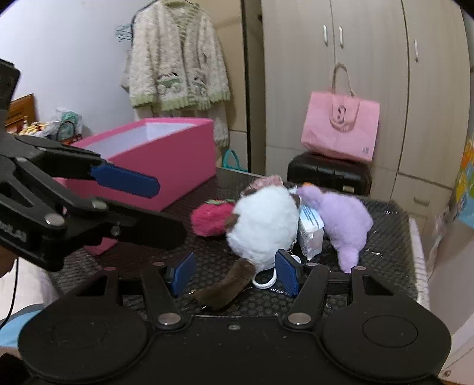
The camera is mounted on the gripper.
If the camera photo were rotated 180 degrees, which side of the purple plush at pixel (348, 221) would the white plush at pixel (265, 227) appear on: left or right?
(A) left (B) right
B
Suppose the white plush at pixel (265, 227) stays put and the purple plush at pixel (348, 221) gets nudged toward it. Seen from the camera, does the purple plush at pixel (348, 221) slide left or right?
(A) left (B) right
A
